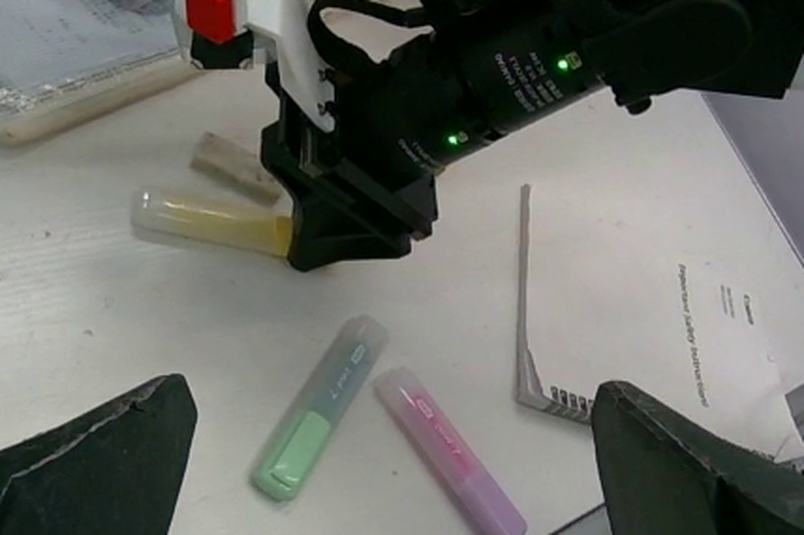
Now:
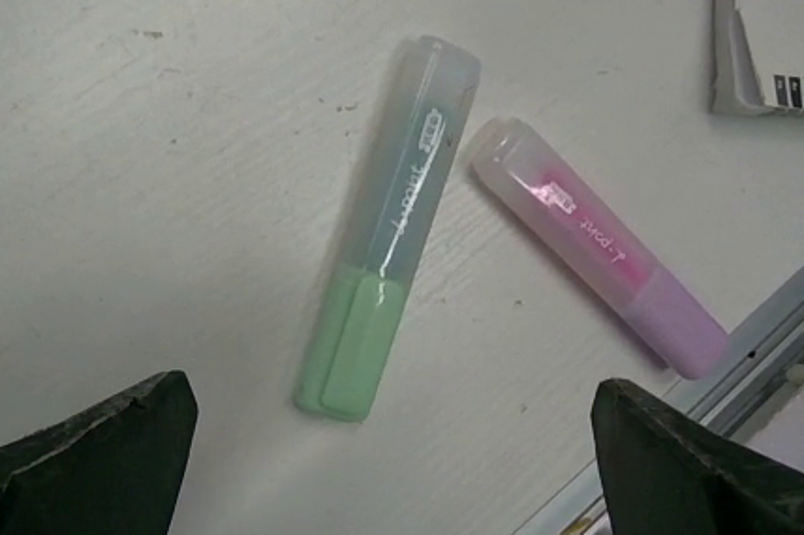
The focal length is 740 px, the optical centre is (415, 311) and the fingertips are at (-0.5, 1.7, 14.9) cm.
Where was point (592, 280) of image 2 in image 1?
[440, 464]
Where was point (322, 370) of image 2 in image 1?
[274, 456]
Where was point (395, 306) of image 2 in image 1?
[323, 437]
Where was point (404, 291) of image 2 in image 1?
[329, 430]
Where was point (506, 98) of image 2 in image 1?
[400, 359]
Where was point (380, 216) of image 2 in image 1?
[324, 387]
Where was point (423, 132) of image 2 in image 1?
[354, 353]
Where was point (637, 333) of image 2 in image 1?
[467, 507]
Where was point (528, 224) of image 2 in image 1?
[405, 423]
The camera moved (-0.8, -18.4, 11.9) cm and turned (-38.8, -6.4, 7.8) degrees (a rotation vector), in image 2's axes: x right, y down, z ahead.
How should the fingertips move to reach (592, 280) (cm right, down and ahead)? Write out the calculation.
In image 1: (440, 464)
Lens distortion: small
Without the rotation = (440, 464) rotated by (38.8, 6.4, -7.8) degrees = (518, -80)
Parallax in y = -80 - 280 = -360 px
Pixels from centre = -80 - 311 = -391 px
Depth = (focal length * move down - pixels from centre * move ahead) / parallax = (740 * (-18.4) - (-391) * 11.9) / (-360) = (-13616 - (-4652.9)) / (-360) = -8963.1 / (-360) = 24.9 cm
Right of the camera = (x - centre x) * depth / focal length = (592 - 415) * 24.9 / 740 = 6.0 cm
Down from the camera = (y - centre y) * depth / focal length = (280 - 311) * 24.9 / 740 = -1.0 cm
From the fingertips = (right, down, depth) - fingertips = (6.0, -1.0, 24.9) - (-0.5, 1.7, 14.9) = (6.5, -2.7, 10.0) cm
Between the fingers? no
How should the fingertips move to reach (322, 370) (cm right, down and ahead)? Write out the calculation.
In image 1: (274, 456)
Lens distortion: small
Without the rotation = (274, 456) rotated by (38.8, 6.4, -7.8) degrees = (337, -60)
Parallax in y = -60 - 370 = -430 px
Pixels from centre = -60 - 311 = -371 px
Depth = (focal length * move down - pixels from centre * move ahead) / parallax = (740 * (-18.4) - (-371) * 11.9) / (-430) = (-13616 - (-4414.9)) / (-430) = -9201.1 / (-430) = 21.4 cm
Right of the camera = (x - centre x) * depth / focal length = (322 - 415) * 21.4 / 740 = -2.7 cm
Down from the camera = (y - centre y) * depth / focal length = (370 - 311) * 21.4 / 740 = 1.7 cm
From the fingertips = (right, down, depth) - fingertips = (-2.7, 1.7, 21.4) - (-0.5, 1.7, 14.9) = (-2.2, 0.0, 6.5) cm
Between the fingers? no
